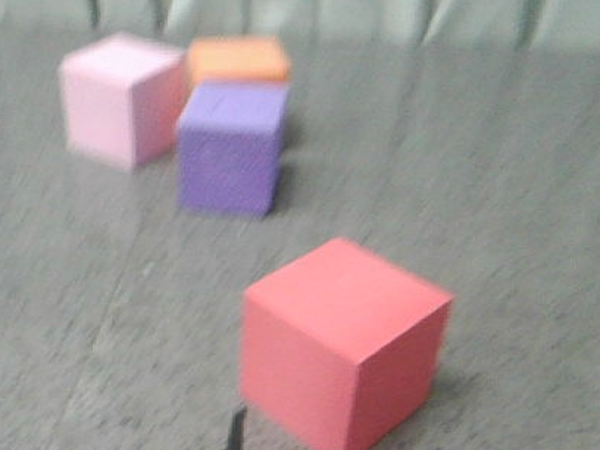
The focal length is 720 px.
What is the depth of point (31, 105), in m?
0.597
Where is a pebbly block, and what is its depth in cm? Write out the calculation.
Pixel: (231, 122)
Opposite edges: (224, 213), (235, 82)
Size in pixels = √((235 − 224)² + (213 − 82)²) = 131 px
Actual size ≈ 8.5 cm
Depth = focal length × actual size ÷ size in pixels = 720 × 8.5 ÷ 131 = 46.7 cm
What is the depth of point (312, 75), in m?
0.647
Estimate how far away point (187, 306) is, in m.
0.390
